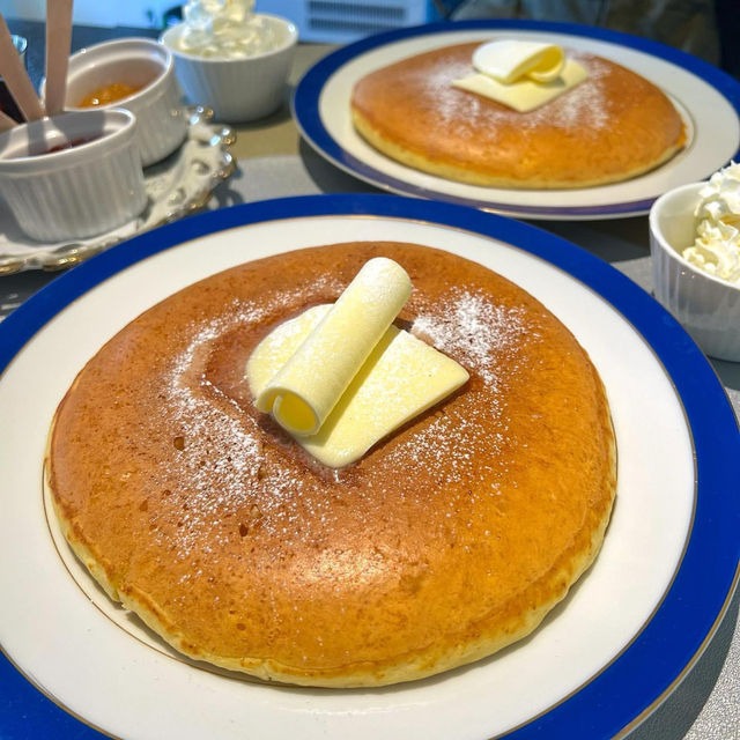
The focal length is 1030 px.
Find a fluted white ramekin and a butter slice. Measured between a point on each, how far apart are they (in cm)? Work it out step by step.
Fluted white ramekin: pixel (689, 280), depth ≈ 39.9 cm
Butter slice: pixel (369, 391), depth ≈ 34.1 cm
Gap across the image ≈ 13.2 cm
Depth gap = 39.9 - 34.1 = 5.8 cm
Total distance = sqrt(gap across the image^2 + depth gap^2) = sqrt(13.2^2 + 5.8^2) = 14.4 cm
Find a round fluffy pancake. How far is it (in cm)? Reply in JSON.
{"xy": [356, 525], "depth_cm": 31.5}
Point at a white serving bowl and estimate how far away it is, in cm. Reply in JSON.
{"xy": [140, 103], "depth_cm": 49.3}
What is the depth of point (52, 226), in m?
0.458
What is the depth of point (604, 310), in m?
0.396
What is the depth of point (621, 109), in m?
0.525
